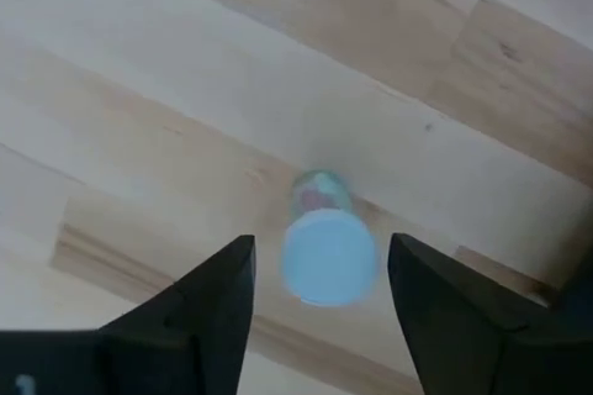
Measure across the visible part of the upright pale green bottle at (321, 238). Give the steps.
True size ~ 2.3 cm
Edge pixels: (284, 238), (374, 238)
Size in pixels = 374 - 284 = 90 px
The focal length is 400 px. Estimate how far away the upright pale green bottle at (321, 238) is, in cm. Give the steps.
Distance = focal length * true size / size in pixels = 400 * 2.3 / 90 = 10.2 cm
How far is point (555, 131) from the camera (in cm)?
15.4
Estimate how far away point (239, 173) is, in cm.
16.2
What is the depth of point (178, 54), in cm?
15.1
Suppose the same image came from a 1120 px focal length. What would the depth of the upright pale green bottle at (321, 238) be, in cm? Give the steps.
Distance = focal length * true size / size in pixels = 1120 * 2.3 / 90 = 28.6 cm
